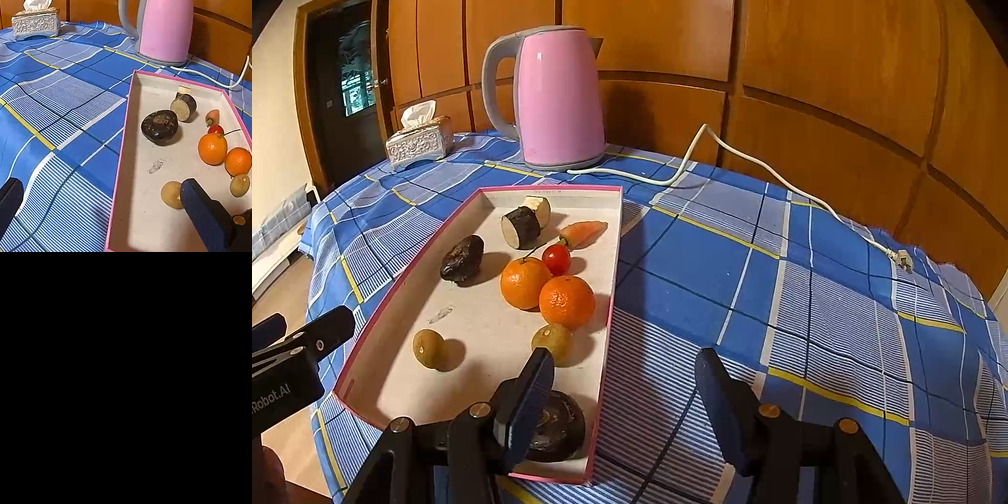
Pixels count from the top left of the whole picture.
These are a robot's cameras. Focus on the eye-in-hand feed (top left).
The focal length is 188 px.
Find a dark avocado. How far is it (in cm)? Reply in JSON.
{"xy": [159, 126], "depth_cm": 22.3}
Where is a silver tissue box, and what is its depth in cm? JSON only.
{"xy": [36, 23], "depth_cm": 55.9}
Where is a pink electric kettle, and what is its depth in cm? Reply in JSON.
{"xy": [161, 17], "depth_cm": 36.1}
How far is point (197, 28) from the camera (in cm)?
48.1
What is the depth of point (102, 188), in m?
0.188
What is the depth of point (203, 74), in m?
0.397
